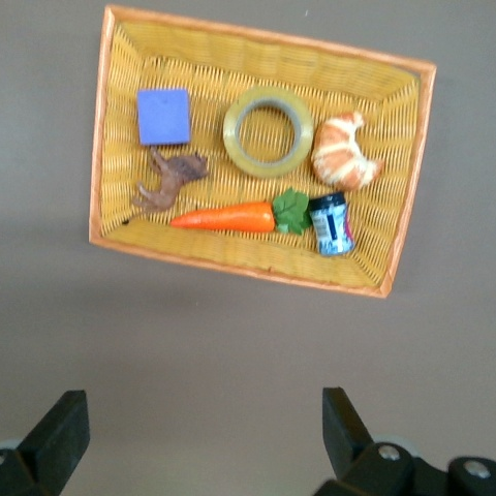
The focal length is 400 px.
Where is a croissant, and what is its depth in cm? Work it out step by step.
Position in the image: (341, 165)
Edges: (327, 119), (358, 188)
Size in the image = sqrt((358 - 327)^2 + (188 - 119)^2) = 76 px
Physical size ≈ 9.6 cm
Distance from the camera = focal length * physical size / size in the image = 400 * 9.6 / 76 = 50.5 cm
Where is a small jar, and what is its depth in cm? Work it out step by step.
Position in the image: (328, 211)
Edges: (325, 197), (339, 254)
Size in the image = sqrt((339 - 325)^2 + (254 - 197)^2) = 59 px
Physical size ≈ 7.6 cm
Distance from the camera = focal length * physical size / size in the image = 400 * 7.6 / 59 = 51.5 cm
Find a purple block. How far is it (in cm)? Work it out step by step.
Position in the image: (162, 107)
Edges: (162, 89), (164, 143)
Size in the image = sqrt((164 - 162)^2 + (143 - 89)^2) = 54 px
Physical size ≈ 6.3 cm
Distance from the camera = focal length * physical size / size in the image = 400 * 6.3 / 54 = 46.7 cm
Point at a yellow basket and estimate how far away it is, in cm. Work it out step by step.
Position in the image: (217, 61)
Edges: (95, 125), (417, 181)
Size in the image = sqrt((417 - 95)^2 + (181 - 125)^2) = 327 px
Physical size ≈ 39.5 cm
Distance from the camera = focal length * physical size / size in the image = 400 * 39.5 / 327 = 48.3 cm
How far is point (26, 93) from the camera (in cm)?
53.8
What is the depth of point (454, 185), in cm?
54.0
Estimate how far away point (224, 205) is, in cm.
55.6
